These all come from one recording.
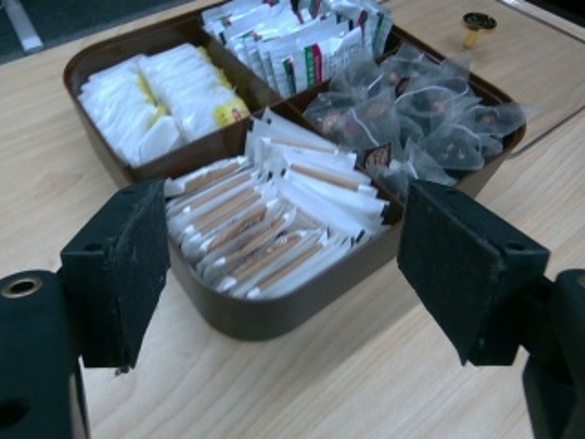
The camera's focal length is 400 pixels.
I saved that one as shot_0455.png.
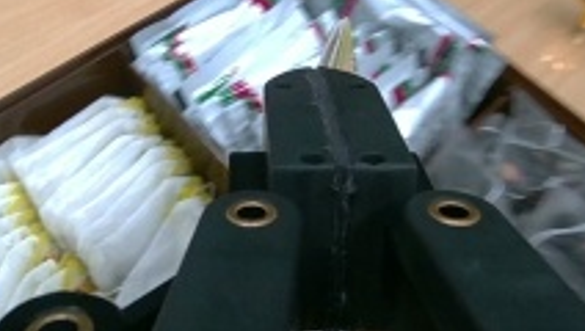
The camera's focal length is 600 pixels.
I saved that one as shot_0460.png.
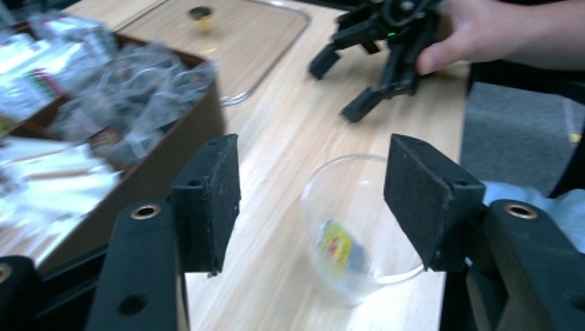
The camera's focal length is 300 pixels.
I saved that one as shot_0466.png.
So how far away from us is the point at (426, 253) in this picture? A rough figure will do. 9 centimeters
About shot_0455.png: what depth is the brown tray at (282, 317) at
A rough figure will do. 21 centimeters
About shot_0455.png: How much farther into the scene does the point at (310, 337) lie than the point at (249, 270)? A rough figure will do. 4 centimeters
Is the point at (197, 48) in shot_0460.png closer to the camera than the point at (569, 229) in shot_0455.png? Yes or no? Yes
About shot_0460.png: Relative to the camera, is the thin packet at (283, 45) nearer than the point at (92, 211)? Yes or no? No
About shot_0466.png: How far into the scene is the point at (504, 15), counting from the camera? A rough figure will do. 28 centimeters
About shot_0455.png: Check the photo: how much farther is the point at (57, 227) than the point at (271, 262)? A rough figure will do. 6 centimeters
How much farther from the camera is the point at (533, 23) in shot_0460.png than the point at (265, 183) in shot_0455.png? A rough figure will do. 13 centimeters
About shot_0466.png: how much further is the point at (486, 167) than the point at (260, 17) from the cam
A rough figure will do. 66 centimeters
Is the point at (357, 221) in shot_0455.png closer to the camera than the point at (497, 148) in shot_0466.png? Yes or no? Yes
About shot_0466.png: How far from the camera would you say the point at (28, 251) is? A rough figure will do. 17 centimeters
